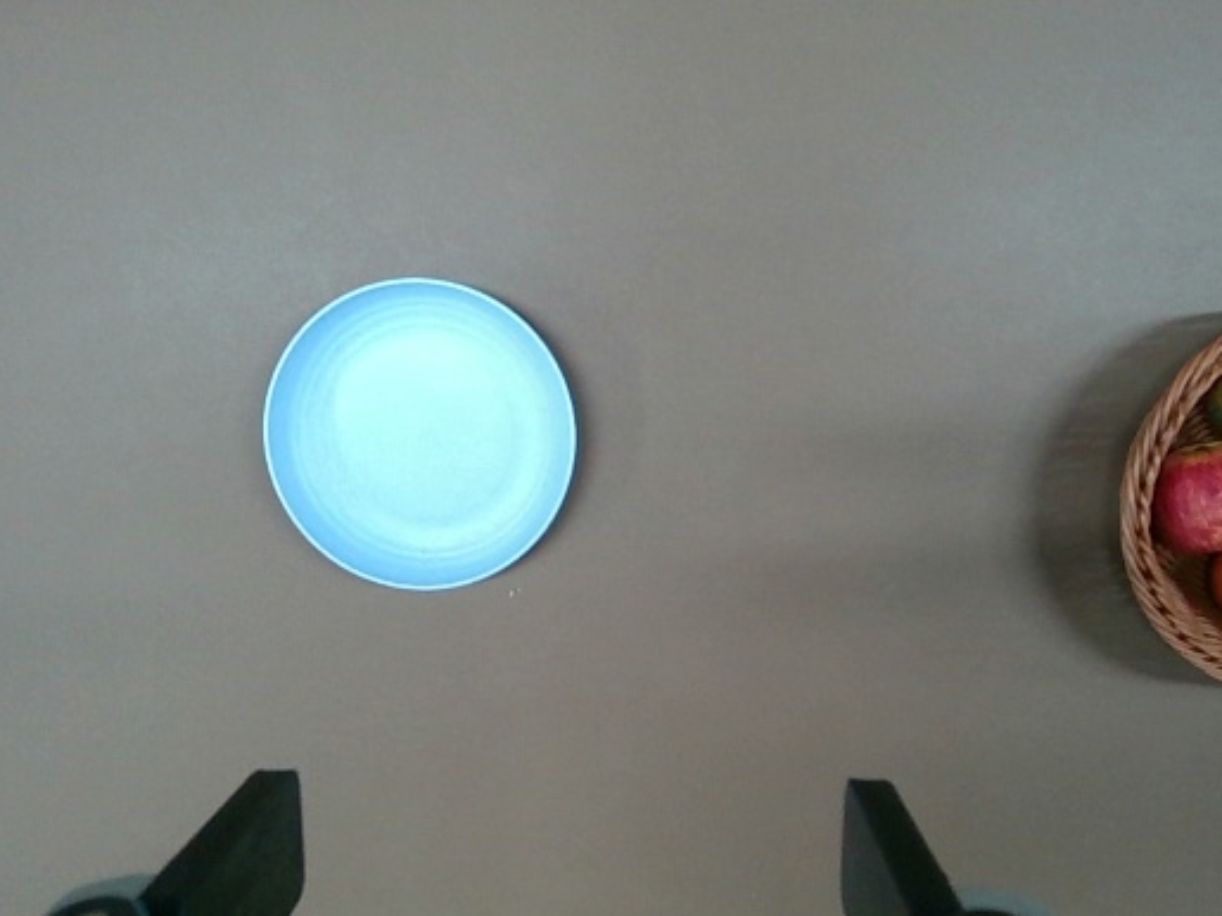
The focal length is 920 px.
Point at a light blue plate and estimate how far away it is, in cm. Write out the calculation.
Pixel: (421, 421)
Endpoints: (264, 434), (575, 434)
Span in pixels = 575 - 264 = 311 px
Actual span ≈ 19.9 cm
Depth = focal length × actual span / span in pixels = 920 × 19.9 / 311 = 58.9 cm
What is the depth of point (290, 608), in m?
0.624
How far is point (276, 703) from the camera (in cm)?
63.5
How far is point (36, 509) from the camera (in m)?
0.615
